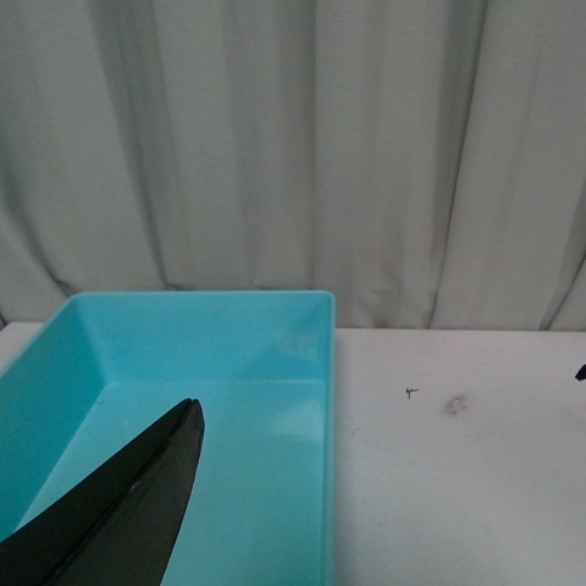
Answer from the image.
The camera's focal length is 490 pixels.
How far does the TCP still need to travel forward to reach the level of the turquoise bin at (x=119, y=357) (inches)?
12.1 inches
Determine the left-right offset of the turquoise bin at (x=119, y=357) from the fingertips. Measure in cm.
left 23.2 centimeters
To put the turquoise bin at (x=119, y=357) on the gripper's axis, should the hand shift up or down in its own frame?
down
